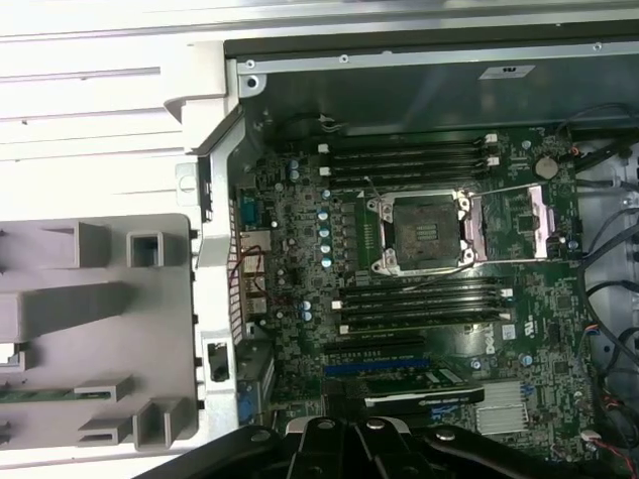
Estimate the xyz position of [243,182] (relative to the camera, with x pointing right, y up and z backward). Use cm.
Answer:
(-6.8, 5.1, -35.8)

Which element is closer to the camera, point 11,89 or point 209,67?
point 209,67

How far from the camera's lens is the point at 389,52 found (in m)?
0.214

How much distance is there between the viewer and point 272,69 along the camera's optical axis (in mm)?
213

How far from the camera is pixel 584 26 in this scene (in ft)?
0.711

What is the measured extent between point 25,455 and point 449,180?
0.463 meters

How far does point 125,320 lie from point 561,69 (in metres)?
0.389

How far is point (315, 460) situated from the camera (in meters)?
0.093

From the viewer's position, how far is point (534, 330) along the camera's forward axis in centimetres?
35.9

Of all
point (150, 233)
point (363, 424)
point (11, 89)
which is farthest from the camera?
point (11, 89)

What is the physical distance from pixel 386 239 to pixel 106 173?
0.882ft

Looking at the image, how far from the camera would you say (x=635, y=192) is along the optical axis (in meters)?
0.375

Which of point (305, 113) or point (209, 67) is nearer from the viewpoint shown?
point (209, 67)

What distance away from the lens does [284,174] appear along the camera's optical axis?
1.185ft

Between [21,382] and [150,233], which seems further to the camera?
[21,382]

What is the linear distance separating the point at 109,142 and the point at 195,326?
19.2 cm

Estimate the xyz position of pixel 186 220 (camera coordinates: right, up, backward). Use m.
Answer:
(-0.124, 0.018, -0.372)

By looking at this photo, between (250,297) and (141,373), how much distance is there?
5.12 inches

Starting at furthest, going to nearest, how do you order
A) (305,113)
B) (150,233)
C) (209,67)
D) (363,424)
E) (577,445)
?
1. (577,445)
2. (150,233)
3. (305,113)
4. (209,67)
5. (363,424)

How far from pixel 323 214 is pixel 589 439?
31.1 cm

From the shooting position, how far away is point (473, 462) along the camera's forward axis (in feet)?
0.331

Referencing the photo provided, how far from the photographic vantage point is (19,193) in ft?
1.225

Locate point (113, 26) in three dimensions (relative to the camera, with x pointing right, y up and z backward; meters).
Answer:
(-0.199, 0.206, -0.384)
